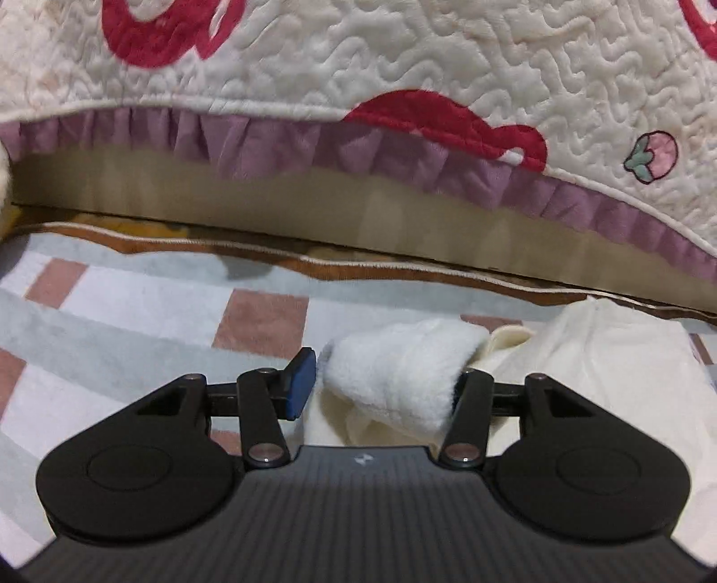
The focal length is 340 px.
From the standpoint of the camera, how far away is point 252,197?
0.300 metres

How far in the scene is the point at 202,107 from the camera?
22.6 centimetres

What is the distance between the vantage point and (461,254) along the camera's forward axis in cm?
33.2

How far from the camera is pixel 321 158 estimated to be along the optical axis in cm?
26.6

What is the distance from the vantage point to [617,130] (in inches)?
8.95

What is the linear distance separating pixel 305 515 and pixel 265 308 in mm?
232

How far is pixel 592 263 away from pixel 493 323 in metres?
0.161

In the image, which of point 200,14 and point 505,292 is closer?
point 200,14

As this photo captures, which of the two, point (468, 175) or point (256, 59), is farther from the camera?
point (468, 175)

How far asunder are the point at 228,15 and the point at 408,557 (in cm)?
30.6

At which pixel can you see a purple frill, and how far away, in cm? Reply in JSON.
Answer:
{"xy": [407, 155], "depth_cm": 26.6}

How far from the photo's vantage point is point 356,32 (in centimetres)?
20.4

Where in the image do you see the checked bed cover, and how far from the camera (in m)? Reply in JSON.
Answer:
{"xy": [134, 309], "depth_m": 0.235}

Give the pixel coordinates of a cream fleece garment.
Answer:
(596,358)

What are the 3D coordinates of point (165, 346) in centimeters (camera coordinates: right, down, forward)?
(-14.7, 5.3, 21.8)

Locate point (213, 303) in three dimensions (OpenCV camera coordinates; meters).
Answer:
(-0.122, 0.023, 0.258)

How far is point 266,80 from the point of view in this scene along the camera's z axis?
222 mm

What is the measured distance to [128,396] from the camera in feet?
0.593

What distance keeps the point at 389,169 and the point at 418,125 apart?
0.045m

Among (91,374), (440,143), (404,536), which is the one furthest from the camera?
(440,143)
